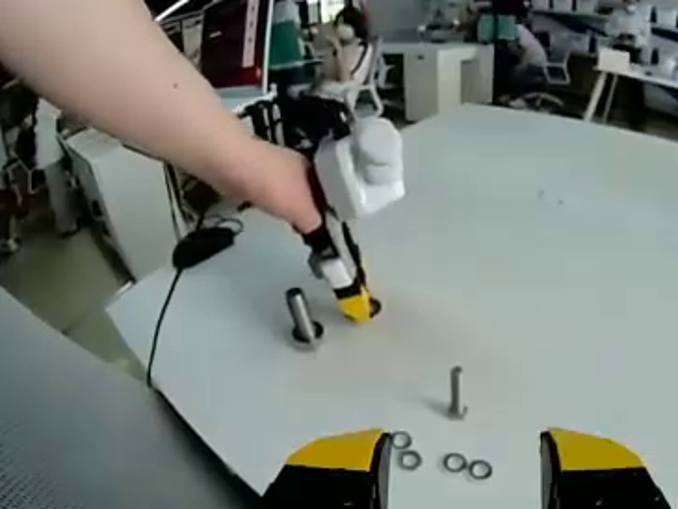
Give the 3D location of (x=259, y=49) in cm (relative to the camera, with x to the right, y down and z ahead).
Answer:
(-17.7, -38.8, 68.1)

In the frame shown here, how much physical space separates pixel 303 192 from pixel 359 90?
2605mm

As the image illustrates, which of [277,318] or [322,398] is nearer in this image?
[322,398]

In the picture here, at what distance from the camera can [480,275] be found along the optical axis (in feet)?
1.440

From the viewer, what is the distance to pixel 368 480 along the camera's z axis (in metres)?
0.080

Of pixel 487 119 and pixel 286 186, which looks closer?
pixel 286 186

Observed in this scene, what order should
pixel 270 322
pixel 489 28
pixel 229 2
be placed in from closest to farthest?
pixel 270 322 < pixel 229 2 < pixel 489 28

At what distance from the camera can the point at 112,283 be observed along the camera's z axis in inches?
84.68

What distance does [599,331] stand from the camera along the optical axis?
1.066 ft

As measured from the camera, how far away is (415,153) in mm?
822

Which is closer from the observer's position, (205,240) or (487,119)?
(205,240)

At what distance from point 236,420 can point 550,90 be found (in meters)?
4.584

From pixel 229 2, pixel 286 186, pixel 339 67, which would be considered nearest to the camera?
pixel 286 186

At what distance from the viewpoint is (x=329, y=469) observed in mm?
85

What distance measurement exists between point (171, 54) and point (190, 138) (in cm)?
6.5

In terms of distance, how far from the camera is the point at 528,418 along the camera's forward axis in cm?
27.1

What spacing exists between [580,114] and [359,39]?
2.495 metres

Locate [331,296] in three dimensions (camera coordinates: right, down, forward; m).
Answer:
(-0.009, 0.048, 0.460)

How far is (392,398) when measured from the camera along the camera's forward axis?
12.72 inches

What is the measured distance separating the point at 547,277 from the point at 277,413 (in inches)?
12.99

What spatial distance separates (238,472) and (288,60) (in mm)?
2222

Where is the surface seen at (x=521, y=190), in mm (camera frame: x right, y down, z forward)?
(303, -111, 606)

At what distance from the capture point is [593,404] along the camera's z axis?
0.262 m
